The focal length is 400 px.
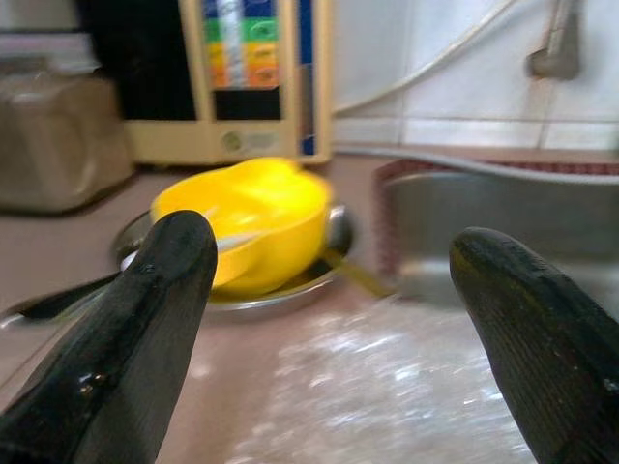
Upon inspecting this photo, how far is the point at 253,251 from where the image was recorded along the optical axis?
19.8 cm

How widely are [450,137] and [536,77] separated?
124 millimetres

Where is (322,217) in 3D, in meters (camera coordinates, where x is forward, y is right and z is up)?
(0.233, 0.006, 0.009)

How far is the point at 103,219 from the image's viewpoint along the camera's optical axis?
33.7cm

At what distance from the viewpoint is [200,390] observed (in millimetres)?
183

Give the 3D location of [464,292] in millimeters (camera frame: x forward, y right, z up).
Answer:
(98, 38, -15)

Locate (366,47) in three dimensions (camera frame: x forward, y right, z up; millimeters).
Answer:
(497, 69, 236)

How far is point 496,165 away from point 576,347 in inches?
17.86

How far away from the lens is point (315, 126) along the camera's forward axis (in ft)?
1.280

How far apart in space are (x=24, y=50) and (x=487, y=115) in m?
0.508

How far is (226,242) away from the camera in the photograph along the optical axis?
18.9 centimetres

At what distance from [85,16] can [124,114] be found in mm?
89

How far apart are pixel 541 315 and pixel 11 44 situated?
378mm

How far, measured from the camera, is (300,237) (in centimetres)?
22.0

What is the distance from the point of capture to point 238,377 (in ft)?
0.622

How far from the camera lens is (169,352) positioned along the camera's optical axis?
0.072 m

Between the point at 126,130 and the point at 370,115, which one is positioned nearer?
the point at 126,130

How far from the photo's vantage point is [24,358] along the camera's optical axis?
201 millimetres

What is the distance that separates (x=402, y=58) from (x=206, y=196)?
0.353 m

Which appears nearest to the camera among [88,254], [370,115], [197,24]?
[88,254]

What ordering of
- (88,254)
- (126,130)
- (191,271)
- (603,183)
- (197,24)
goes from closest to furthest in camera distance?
(191,271)
(88,254)
(197,24)
(126,130)
(603,183)

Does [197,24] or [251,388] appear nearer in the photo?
[251,388]
